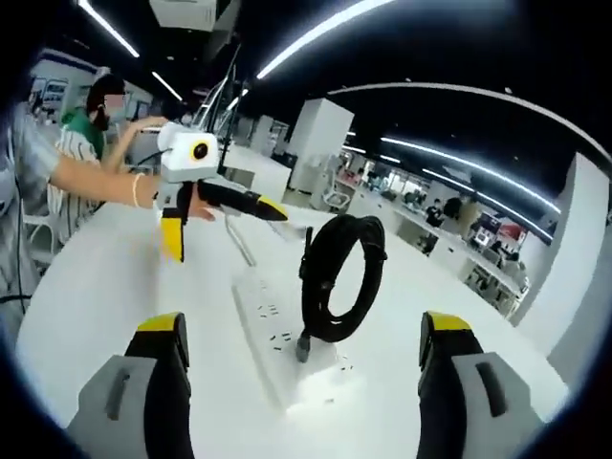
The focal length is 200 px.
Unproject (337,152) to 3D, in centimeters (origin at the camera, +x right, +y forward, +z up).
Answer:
(82.1, 475.7, 191.2)

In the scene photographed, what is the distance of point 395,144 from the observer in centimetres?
446.9

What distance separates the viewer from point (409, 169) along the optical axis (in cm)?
461.8

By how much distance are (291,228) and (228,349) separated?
0.405 meters

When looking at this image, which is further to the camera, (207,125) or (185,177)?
(207,125)

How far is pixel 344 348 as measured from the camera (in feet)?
0.753

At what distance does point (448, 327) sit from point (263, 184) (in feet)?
7.233

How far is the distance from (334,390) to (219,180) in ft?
1.045

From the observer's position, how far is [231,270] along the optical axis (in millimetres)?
309

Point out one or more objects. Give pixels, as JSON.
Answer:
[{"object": "darker stub", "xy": [304, 346]}]

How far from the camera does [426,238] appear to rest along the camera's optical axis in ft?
8.421

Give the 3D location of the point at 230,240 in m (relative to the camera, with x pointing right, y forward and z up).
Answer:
(-0.150, 0.395, -0.024)

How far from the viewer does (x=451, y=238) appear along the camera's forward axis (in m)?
2.095

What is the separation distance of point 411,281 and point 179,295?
21.49 inches

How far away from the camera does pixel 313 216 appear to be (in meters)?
0.751

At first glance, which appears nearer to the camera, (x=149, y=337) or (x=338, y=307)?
(x=149, y=337)

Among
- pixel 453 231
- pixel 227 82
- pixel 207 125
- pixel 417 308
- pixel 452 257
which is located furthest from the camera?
pixel 453 231

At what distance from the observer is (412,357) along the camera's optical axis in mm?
232
